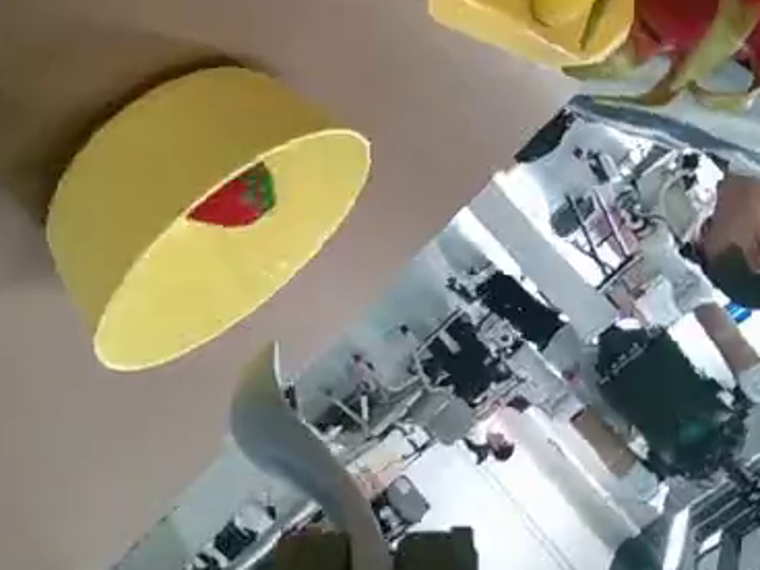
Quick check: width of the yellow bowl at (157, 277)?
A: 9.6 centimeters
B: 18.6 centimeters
A: 9.6 centimeters
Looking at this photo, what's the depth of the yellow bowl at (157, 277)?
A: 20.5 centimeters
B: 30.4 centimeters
B: 30.4 centimeters
